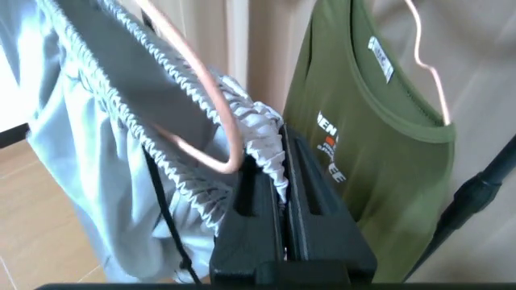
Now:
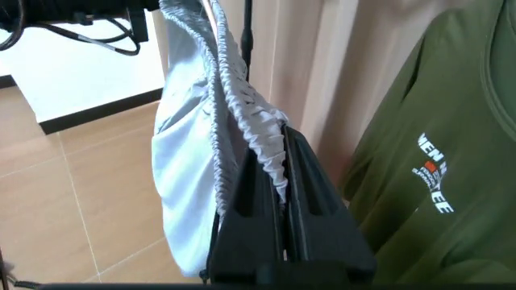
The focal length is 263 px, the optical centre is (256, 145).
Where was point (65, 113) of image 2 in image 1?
out of view
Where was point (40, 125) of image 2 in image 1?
out of view
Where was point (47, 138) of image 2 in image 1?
out of view
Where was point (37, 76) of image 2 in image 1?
out of view
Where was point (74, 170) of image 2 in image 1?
out of view
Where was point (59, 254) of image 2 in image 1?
out of view
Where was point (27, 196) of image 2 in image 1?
out of view
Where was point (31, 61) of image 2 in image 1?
out of view
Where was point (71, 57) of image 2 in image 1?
out of view
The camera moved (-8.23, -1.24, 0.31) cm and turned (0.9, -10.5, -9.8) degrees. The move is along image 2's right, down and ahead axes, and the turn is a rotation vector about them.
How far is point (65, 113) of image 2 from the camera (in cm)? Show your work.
Same point in image 1: out of view, so can't triangulate
Depth ≈ 175.3 cm
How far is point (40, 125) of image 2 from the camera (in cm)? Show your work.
Same point in image 1: out of view, so can't triangulate
Depth ≈ 164.0 cm
